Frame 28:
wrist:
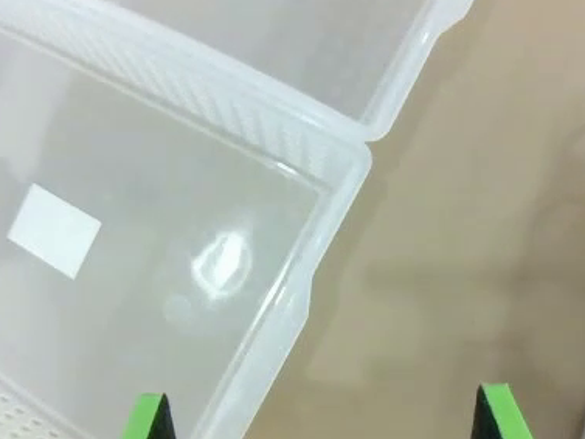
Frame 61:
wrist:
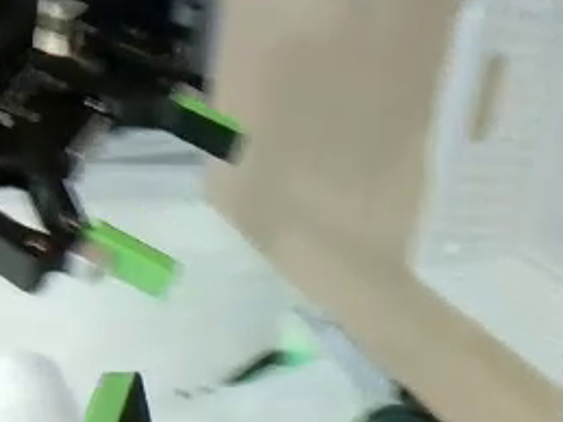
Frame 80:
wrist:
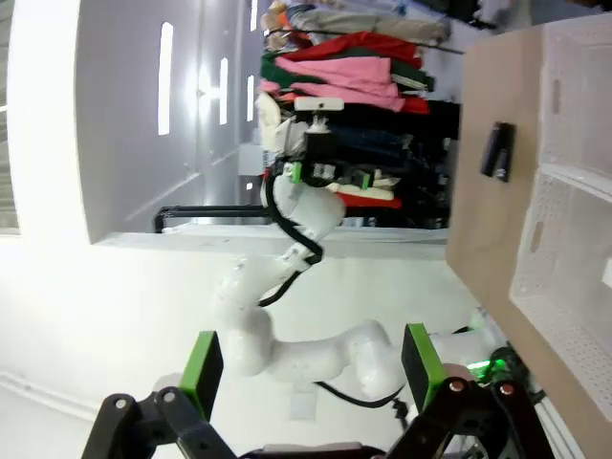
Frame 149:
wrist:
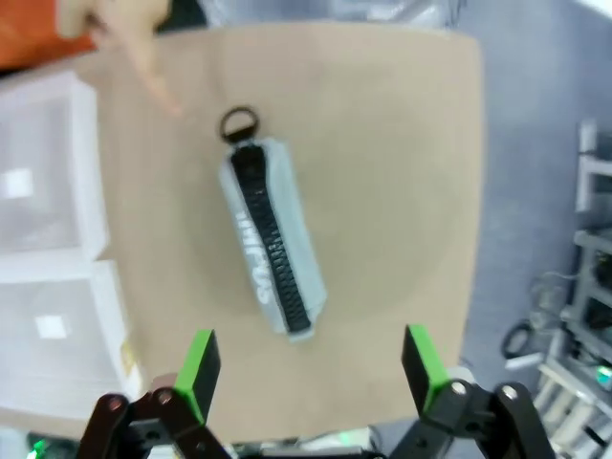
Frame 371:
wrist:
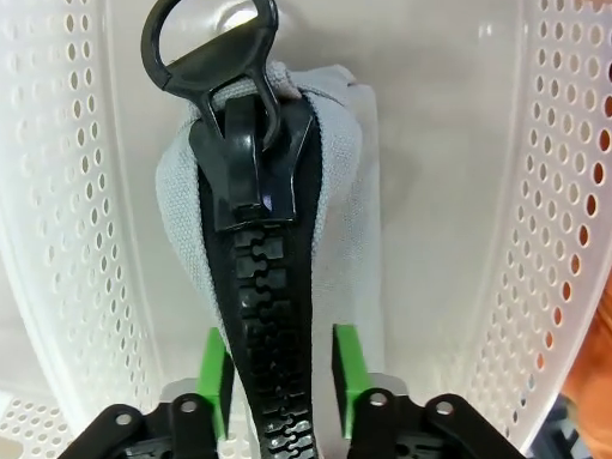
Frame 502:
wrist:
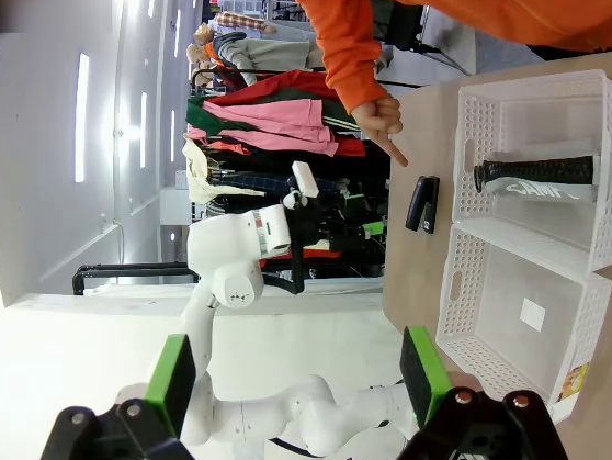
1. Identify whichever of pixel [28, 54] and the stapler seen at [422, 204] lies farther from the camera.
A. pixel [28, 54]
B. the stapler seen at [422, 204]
A
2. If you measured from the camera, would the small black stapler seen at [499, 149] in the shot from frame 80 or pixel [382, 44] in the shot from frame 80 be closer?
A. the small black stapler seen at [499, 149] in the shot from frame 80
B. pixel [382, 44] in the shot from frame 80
A
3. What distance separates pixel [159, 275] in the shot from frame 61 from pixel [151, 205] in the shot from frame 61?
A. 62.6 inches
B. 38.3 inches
A
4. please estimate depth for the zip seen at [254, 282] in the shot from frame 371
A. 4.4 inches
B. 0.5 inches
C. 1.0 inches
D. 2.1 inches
A
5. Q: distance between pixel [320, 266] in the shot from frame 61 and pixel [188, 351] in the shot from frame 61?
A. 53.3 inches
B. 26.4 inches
A
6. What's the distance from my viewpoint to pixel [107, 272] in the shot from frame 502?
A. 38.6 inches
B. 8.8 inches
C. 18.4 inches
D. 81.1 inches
D
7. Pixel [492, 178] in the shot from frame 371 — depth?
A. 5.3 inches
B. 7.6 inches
B
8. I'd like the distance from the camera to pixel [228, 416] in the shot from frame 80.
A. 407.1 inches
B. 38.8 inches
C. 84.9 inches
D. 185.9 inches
C
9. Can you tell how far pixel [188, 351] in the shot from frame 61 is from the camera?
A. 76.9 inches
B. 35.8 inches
A
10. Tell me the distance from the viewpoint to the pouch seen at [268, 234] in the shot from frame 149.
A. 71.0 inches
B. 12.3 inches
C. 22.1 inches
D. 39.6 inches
B
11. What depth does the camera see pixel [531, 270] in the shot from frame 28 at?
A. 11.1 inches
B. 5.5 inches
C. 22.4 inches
A
